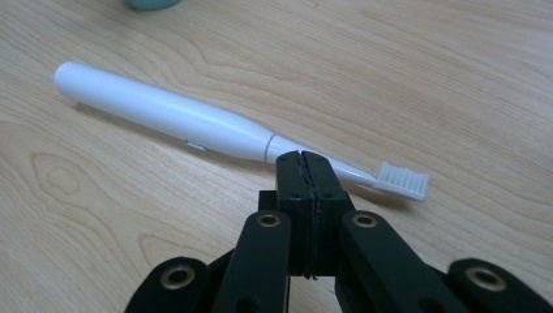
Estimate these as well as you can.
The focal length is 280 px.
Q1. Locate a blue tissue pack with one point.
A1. I don't see the blue tissue pack anywhere in the frame.

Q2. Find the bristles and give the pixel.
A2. <406, 179>

